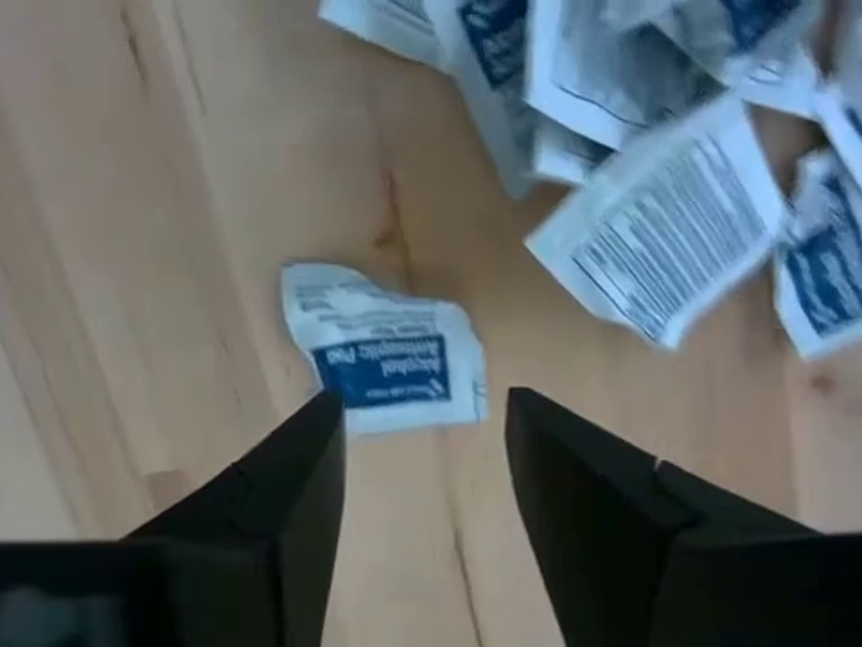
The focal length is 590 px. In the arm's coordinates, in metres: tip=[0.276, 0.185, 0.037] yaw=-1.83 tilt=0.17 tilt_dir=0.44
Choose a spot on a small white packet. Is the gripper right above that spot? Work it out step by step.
Small white packet: pixel (388, 344)
Where the gripper would land: (443, 354)
Offset right in the picture ≈ -0.014 m
Offset up in the picture ≈ 0.002 m
Picture right, in the arm's axes = (cos(yaw), sin(yaw)) = (cos(-1.83), sin(-1.83)) = (-0.256, -0.967)
Picture up, in the arm's axes = (-sin(yaw), cos(yaw)) = (0.967, -0.256)
Move = offset right · picture right + offset up · picture up = -0.014 · (-0.256, -0.967) + 0.002 · (0.967, -0.256) = (0.006, 0.013) m
New position = tip + move = (0.276, 0.185) + (0.006, 0.013) = (0.282, 0.198) m
Length of the move = √(0.006² + 0.013²) = 0.014 m
Lined up (within 0.02 m)? 0.014 < 0.02, so yes
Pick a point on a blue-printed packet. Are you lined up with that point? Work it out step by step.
Blue-printed packet: pixel (859, 279)
Where the gripper would land: (443, 354)
Offset right in the picture ≈ 0.102 m
Offset up in the picture ≈ 0.021 m
Picture right, in the arm's axes = (cos(yaw), sin(yaw)) = (cos(-1.83), sin(-1.83)) = (-0.256, -0.967)
Picture up, in the arm's axes = (-sin(yaw), cos(yaw)) = (0.967, -0.256)
Move = offset right · picture right + offset up · picture up = 0.102 · (-0.256, -0.967) + 0.021 · (0.967, -0.256) = (-0.006, -0.104) m
New position = tip + move = (0.276, 0.185) + (-0.006, -0.104) = (0.270, 0.081) m
Length of the move = √((-0.006)² + (-0.104)²) = 0.104 m
Lined up (within 0.02 m)? 0.104 ≥ 0.02, so no
